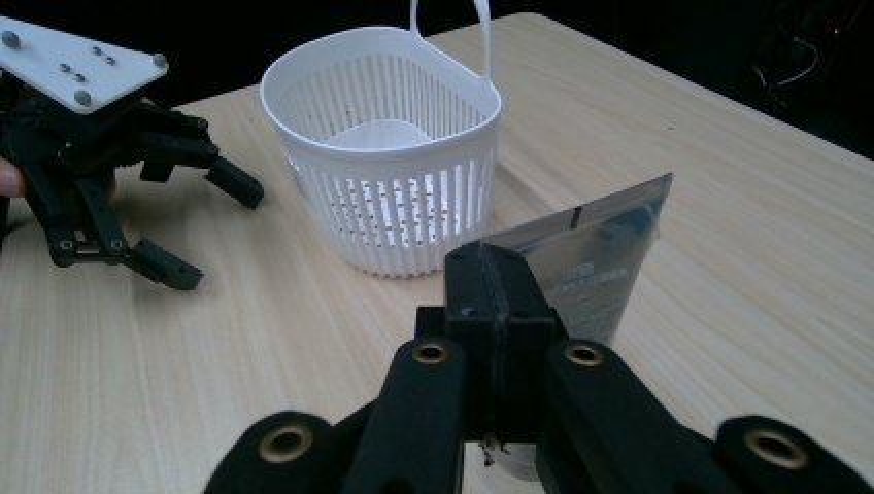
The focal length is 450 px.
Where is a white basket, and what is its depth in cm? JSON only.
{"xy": [384, 112], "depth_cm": 35.8}
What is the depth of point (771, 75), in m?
1.30
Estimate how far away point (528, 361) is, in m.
0.07
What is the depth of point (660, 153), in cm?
36.7
